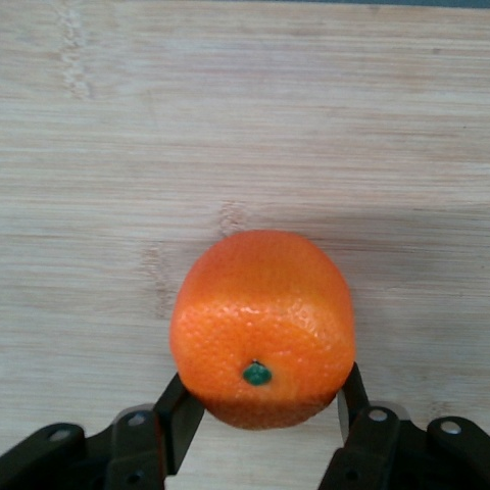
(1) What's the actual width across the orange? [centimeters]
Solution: 6.1 cm.
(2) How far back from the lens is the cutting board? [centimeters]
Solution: 15.2 cm.
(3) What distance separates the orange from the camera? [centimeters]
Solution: 12.1 cm.
